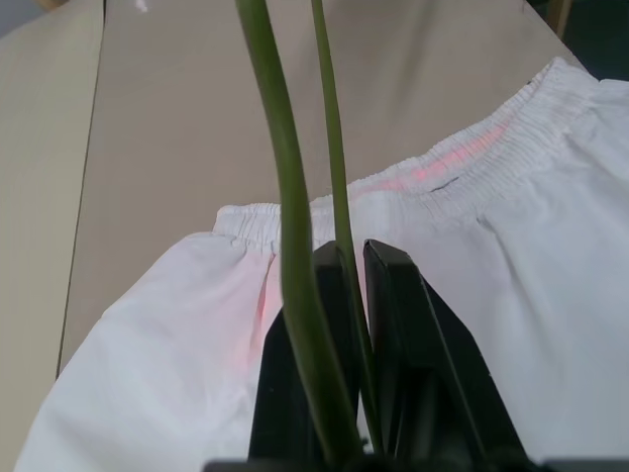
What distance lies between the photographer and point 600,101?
199 mm

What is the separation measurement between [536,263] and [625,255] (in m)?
0.036

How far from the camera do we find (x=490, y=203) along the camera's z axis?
0.201 metres

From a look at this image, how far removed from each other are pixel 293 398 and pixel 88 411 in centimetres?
20.2

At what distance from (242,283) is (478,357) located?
169mm

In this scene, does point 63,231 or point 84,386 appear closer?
point 84,386

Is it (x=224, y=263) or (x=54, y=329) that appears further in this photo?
(x=54, y=329)

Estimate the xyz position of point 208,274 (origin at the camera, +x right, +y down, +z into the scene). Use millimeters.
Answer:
(-60, 21, 224)

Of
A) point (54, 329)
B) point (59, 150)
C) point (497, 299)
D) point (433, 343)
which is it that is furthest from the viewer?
point (59, 150)

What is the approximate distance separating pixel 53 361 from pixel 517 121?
32.7 cm

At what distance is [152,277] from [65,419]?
0.283 feet

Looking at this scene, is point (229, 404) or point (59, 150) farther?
point (59, 150)

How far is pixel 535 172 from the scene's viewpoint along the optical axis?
0.199 metres

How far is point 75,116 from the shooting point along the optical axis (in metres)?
0.402

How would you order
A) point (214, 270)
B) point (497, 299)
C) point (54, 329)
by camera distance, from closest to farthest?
point (497, 299)
point (214, 270)
point (54, 329)

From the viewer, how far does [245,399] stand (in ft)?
0.645

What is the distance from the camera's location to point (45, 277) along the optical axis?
0.310 meters

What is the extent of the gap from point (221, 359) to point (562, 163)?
0.197 metres

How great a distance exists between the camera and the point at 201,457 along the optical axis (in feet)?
0.629

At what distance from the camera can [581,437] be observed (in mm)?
154

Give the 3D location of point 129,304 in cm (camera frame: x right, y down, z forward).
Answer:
(-10.4, 3.8, 22.3)

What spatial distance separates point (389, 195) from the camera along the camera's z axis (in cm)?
21.4

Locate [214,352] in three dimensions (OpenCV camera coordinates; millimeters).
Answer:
(-52, 60, 209)
